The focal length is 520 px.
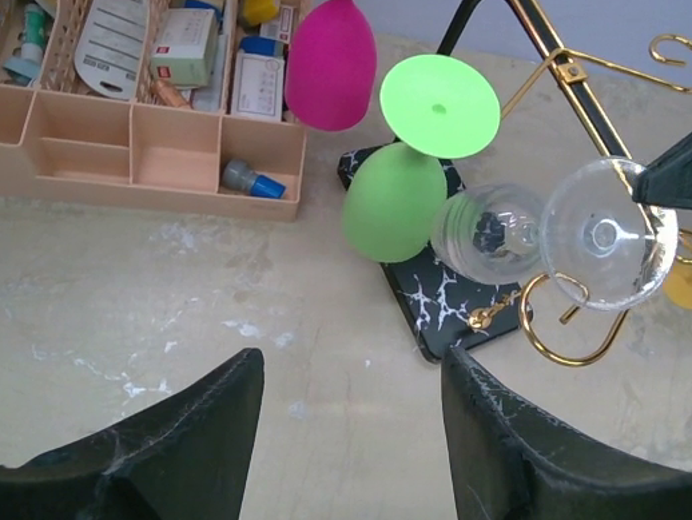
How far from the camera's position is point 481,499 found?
0.306 feet

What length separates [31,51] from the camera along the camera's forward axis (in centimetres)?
57.5

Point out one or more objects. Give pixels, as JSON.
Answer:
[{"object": "green wine glass", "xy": [394, 201]}, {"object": "gold wire", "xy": [572, 361]}]

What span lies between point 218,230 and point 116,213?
0.101 m

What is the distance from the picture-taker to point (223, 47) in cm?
62.2

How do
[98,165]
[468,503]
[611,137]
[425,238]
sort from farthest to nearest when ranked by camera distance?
[98,165] > [425,238] > [611,137] > [468,503]

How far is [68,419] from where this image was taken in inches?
17.89

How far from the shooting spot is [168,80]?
0.567 m

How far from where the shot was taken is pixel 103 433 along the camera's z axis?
0.088 meters

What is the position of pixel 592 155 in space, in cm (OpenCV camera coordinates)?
(35.5, -15.0, 72.5)

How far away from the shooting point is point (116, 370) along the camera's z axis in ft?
1.569

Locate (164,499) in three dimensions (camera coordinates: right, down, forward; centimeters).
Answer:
(-2.7, 3.6, 7.9)

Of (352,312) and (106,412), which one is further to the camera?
(352,312)

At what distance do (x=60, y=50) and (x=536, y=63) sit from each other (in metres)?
0.636

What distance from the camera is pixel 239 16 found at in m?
0.670

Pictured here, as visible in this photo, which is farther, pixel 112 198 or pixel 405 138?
pixel 112 198

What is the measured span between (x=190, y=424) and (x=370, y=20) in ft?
2.415

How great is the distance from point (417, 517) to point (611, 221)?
0.367m
